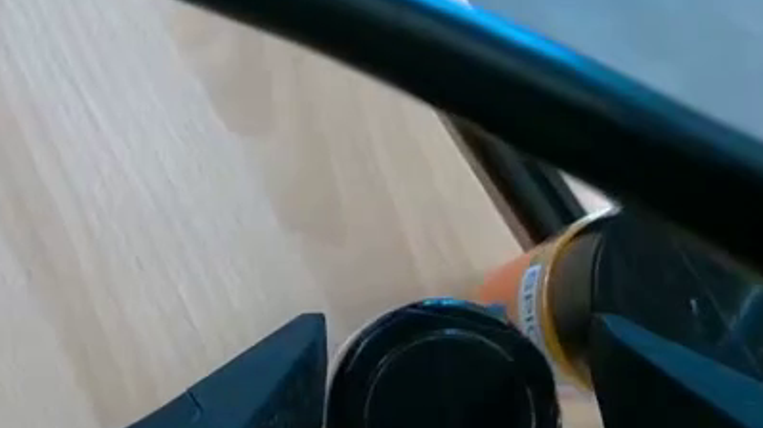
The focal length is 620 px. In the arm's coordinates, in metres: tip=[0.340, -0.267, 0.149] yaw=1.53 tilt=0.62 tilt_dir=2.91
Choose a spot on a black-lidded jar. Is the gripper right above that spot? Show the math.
Black-lidded jar: pixel (446, 417)
Going straight down, the gripper lands at: (457, 341)
Error right in the picture ≈ -0.002 m
Error up in the picture ≈ -0.014 m
Picture right, in the arm's axes = (cos(yaw), sin(yaw)) = (cos(1.53), sin(1.53)) = (0.041, 0.999)
Picture up, in the arm's axes = (-sin(yaw), cos(yaw)) = (-0.999, 0.041)
Move = error right × picture right + error up × picture up = -0.002 × (0.041, 0.999) + (-0.014) × (-0.999, 0.041) = (0.014, -0.003) m
New position = tip + move = (0.340, -0.267) + (0.014, -0.003) = (0.354, -0.270) m
Length of the move = √(0.014² + (-0.003)²) = 0.014 m
Lined up (within 0.02 m)? 0.014 < 0.02, so yes
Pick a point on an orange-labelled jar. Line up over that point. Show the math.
Orange-labelled jar: pixel (547, 300)
Going straight down, the gripper lands at: (457, 341)
Error right in the picture ≈ 0.023 m
Error up in the picture ≈ 0.010 m
Picture right, in the arm's axes = (cos(yaw), sin(yaw)) = (cos(1.53), sin(1.53)) = (0.041, 0.999)
Picture up, in the arm's axes = (-sin(yaw), cos(yaw)) = (-0.999, 0.041)
Move = error right × picture right + error up × picture up = 0.023 × (0.041, 0.999) + 0.010 × (-0.999, 0.041) = (-0.009, 0.023) m
New position = tip + move = (0.340, -0.267) + (-0.009, 0.023) = (0.331, -0.244) m
Length of the move = √((-0.009)² + 0.023²) = 0.025 m
Lined up before the move (within 0.02 m)? 0.025 ≥ 0.02, so no
